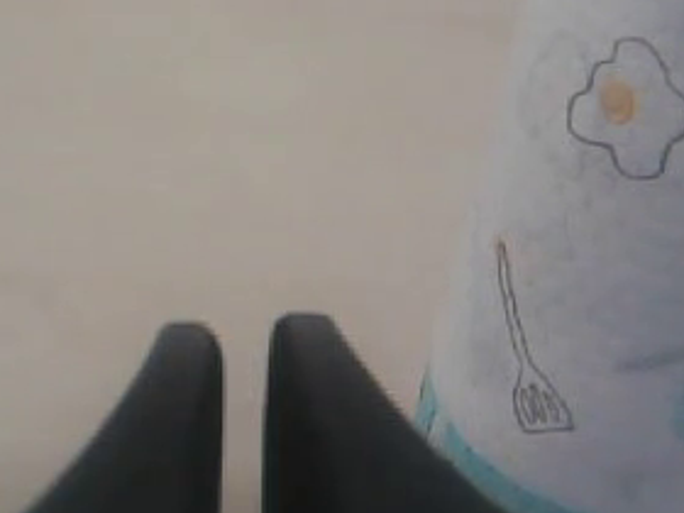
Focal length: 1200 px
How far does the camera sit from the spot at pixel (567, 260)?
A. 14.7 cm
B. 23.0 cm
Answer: B
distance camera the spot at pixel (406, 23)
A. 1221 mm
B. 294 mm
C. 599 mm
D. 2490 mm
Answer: C
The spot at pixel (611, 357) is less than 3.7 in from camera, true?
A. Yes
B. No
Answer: B
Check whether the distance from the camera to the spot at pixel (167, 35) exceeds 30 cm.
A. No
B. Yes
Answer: B
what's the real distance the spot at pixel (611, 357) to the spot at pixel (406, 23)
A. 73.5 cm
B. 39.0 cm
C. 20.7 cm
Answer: B
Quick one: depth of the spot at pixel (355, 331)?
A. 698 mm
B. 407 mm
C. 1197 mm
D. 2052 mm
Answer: B
